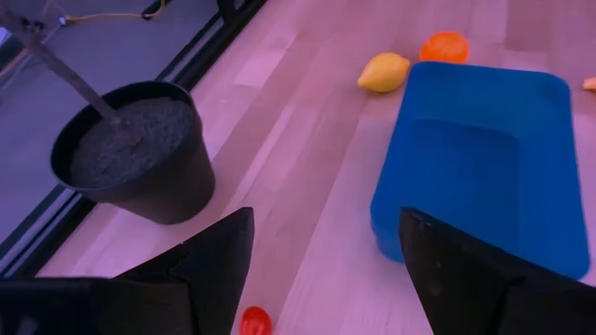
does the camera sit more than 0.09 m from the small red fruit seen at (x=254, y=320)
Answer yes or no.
yes

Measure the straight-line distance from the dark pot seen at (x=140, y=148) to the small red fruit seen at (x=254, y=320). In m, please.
~0.167 m

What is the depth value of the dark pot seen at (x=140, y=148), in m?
~0.252 m

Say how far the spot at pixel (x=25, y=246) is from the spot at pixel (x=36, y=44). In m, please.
~0.220 m

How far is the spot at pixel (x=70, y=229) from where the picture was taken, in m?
~0.309 m

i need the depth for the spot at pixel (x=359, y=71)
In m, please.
~0.397 m

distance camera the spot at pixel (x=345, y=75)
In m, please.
~0.396 m

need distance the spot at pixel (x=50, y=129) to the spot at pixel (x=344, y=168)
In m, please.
~2.116 m

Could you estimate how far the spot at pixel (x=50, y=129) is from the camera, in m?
~1.760 m

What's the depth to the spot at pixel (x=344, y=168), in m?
~0.310 m

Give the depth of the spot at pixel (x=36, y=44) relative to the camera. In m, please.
~0.181 m

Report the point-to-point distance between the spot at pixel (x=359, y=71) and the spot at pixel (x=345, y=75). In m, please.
~0.021 m

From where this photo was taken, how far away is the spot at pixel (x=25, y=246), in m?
~0.295 m

